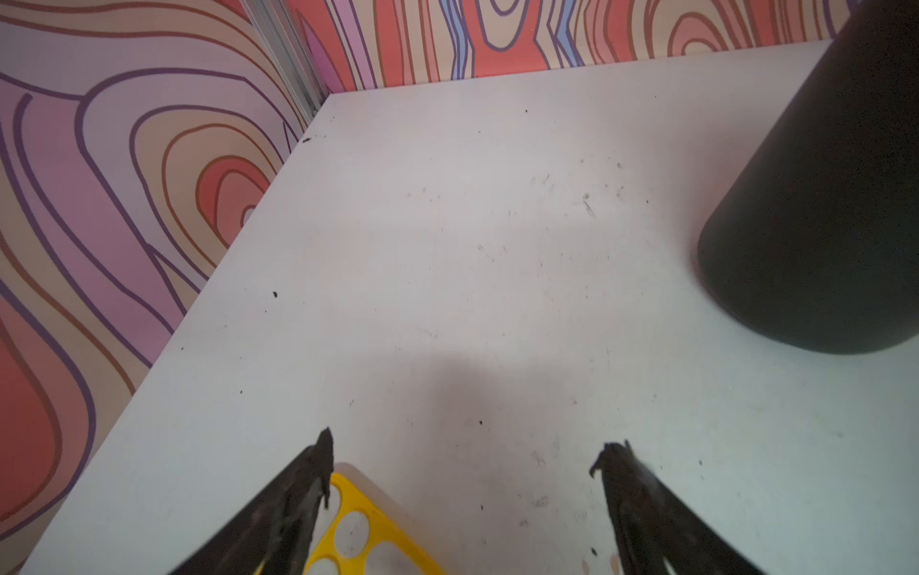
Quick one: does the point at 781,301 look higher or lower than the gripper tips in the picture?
Higher

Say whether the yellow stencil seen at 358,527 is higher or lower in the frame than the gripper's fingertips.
Lower

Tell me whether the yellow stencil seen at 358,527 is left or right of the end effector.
Left

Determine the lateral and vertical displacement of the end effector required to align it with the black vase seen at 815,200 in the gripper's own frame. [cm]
Right: 13.5cm and up: 5.9cm

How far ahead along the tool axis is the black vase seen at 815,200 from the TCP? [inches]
2.4in

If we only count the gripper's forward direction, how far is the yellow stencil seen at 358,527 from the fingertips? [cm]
2.2cm

